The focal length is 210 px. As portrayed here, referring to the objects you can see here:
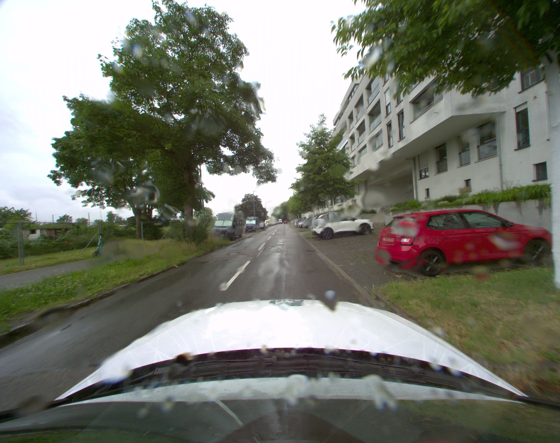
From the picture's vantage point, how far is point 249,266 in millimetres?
7104

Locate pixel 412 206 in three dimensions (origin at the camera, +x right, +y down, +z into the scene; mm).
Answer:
(10108, -1055, 16527)

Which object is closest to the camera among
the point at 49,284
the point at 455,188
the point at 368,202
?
the point at 49,284

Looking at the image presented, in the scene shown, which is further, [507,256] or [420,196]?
[420,196]

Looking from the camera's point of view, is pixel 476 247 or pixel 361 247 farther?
pixel 361 247

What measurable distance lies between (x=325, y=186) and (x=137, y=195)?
23119 millimetres

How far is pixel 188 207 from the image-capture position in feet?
40.5

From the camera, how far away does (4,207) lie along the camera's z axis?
5621 cm

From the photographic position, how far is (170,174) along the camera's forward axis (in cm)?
1174

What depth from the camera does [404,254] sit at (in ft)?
16.3

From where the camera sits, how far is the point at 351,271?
231 inches

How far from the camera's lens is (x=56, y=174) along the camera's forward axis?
2145 centimetres

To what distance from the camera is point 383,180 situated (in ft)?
93.0

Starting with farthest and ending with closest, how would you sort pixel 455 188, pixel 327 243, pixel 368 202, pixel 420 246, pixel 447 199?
pixel 368 202
pixel 455 188
pixel 447 199
pixel 327 243
pixel 420 246

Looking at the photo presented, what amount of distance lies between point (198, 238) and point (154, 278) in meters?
5.53

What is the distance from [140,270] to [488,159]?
19.6 meters

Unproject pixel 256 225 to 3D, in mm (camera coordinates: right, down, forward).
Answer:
(-4615, 938, 34915)

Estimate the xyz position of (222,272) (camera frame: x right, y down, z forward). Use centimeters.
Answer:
(-193, 161, 661)

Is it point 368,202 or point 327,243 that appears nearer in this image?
point 327,243

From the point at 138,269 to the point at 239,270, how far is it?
3813mm

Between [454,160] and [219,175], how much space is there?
1808 centimetres

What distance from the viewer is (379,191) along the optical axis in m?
31.5

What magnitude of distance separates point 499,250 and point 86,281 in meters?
10.5
